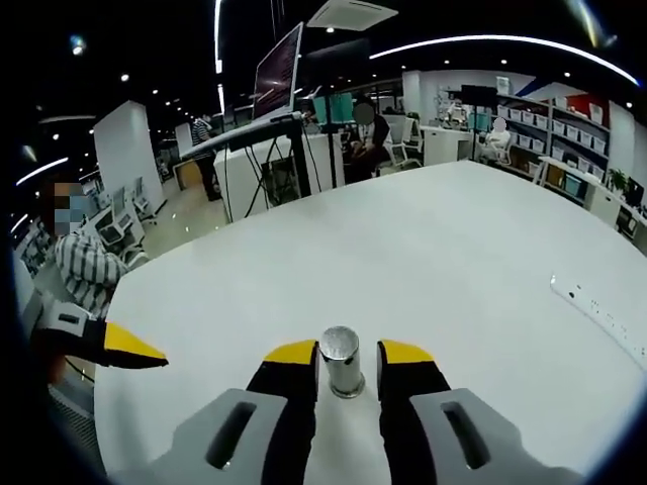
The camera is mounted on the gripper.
camera range to the point at 351,162 (metres): 2.00
the point at 467,386/the point at 371,112 closer to camera: point at 467,386
nearer the camera, the point at 500,140 or the point at 360,397: point at 360,397
camera distance difference the point at 423,152 vs the point at 198,251 (metres): 2.74
d(the point at 198,251, the point at 500,140) (metres): 4.15
direct distance the point at 371,112–the point at 467,386 (metres): 2.13
d(the point at 351,162, the point at 423,152) (metres): 1.78
